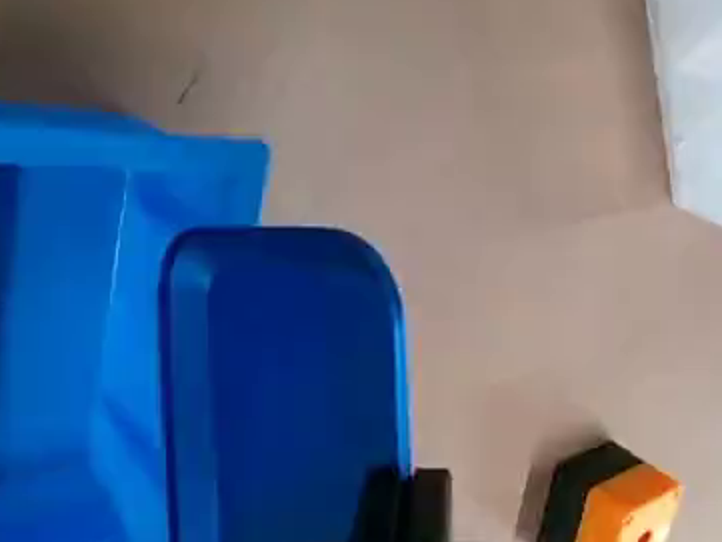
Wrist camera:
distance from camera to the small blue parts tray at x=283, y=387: 16 cm
